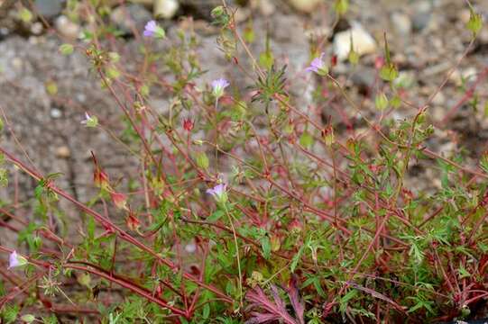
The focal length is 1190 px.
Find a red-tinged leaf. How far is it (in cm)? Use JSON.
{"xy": [377, 296], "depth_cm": 58.7}
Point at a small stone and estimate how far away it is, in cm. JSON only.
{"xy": [358, 42], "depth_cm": 95.9}
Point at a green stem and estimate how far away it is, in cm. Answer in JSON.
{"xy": [237, 254], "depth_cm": 58.6}
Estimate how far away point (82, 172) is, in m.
0.858
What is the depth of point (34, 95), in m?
0.893
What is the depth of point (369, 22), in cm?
97.9
